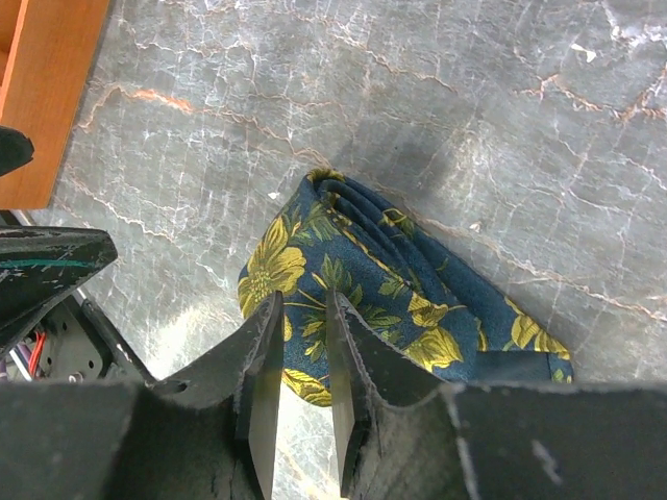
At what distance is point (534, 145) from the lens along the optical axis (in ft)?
0.596

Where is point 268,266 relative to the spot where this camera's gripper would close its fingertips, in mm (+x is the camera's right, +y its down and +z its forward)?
(-14, -11, 14)

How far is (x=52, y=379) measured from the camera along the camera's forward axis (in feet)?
1.142

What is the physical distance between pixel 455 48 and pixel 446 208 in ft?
0.221

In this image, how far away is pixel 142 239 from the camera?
0.970 feet

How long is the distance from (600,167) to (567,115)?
0.92 inches

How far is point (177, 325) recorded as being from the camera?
287 millimetres

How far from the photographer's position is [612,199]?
17.1cm

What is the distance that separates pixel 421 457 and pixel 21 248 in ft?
0.419

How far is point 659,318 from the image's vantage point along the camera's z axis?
0.168m

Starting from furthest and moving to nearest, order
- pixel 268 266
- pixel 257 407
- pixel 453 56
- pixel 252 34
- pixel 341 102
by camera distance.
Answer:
pixel 252 34, pixel 341 102, pixel 453 56, pixel 268 266, pixel 257 407

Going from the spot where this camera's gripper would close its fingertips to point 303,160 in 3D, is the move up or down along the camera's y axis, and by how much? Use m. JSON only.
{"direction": "up", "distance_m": 0.063}

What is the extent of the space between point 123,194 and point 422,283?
0.224m

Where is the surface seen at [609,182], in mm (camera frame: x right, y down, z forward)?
(102, -25, 171)

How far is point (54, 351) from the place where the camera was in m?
0.342

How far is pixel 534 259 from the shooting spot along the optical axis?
18.5 centimetres

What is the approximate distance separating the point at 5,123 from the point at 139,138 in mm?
90

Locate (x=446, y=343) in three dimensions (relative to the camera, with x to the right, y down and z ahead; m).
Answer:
(0.043, 0.036, 0.176)

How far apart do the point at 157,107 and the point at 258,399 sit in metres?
0.251

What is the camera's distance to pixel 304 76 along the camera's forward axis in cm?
22.7

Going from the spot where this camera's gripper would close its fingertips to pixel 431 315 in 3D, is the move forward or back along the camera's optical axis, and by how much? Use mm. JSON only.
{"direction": "forward", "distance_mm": 19}

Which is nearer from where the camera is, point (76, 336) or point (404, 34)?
point (404, 34)

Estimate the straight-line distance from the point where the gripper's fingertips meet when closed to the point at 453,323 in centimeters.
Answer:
6.3

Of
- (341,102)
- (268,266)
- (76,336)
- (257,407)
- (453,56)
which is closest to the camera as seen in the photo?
(257,407)

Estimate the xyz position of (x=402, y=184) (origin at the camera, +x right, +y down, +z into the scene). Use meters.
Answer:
(0.031, -0.030, 0.208)

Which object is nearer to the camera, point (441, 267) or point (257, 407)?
point (257, 407)

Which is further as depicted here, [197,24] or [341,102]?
[197,24]
